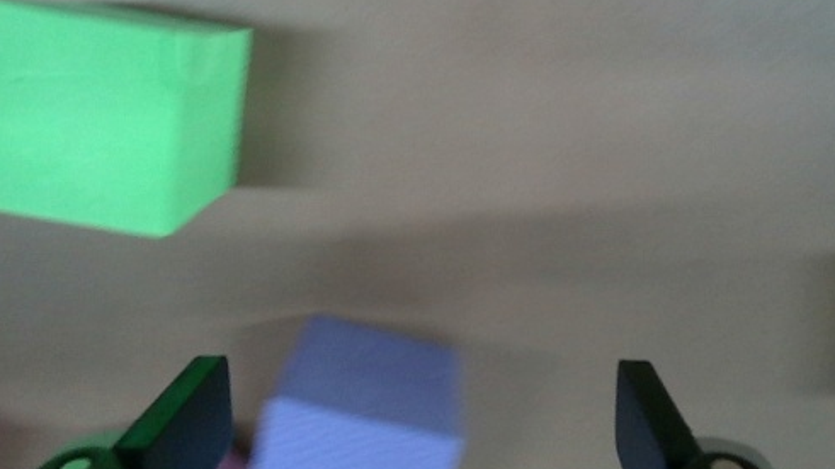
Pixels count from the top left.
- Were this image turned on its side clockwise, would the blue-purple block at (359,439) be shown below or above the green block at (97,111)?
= below
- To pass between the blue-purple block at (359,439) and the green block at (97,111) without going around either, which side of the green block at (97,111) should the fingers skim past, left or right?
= right
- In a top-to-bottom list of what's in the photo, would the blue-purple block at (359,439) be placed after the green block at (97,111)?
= yes
